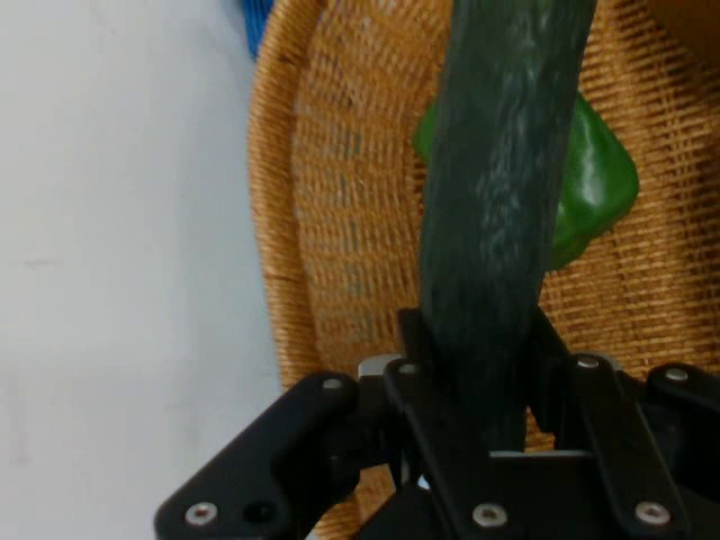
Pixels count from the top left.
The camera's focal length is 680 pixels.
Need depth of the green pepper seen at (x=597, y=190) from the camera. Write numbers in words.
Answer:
twenty-six centimetres
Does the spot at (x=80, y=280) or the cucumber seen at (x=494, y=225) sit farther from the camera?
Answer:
the spot at (x=80, y=280)
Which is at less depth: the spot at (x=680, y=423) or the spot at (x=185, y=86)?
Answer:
the spot at (x=680, y=423)
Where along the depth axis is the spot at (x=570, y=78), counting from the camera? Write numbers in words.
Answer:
fifteen centimetres
